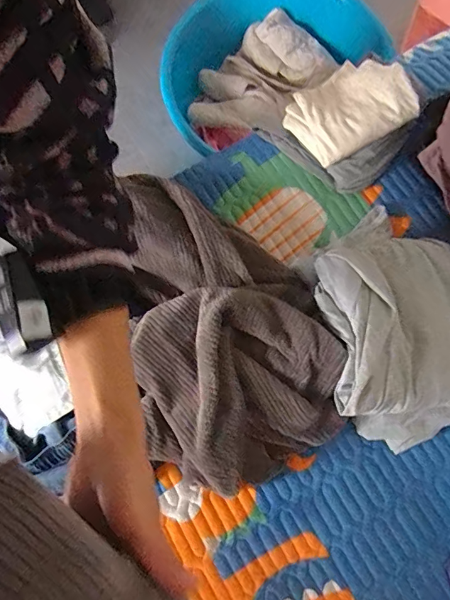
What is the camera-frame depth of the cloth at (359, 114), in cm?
66.8
